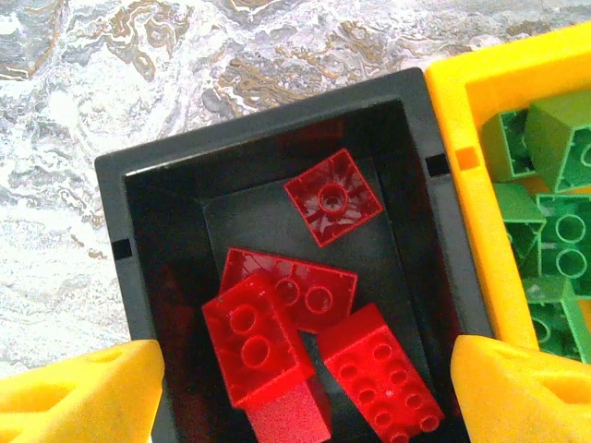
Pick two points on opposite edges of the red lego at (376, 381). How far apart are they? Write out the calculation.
Actual span ≈ 3.1 cm
Edge pixels: (350, 398), (409, 360)
Span in the image = √((409 − 350)² + (398 − 360)²) = 70 px
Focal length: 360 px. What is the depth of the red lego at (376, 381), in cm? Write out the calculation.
Distance from the camera = focal length × actual span ÷ span in the image = 360 × 3.1 ÷ 70 = 15.9 cm
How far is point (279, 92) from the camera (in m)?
0.206
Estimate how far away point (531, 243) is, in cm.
16.5
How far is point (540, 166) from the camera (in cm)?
16.3
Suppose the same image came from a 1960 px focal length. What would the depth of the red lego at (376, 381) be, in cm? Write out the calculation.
Distance from the camera = focal length × actual span ÷ span in the image = 1960 × 3.1 ÷ 70 = 86.8 cm
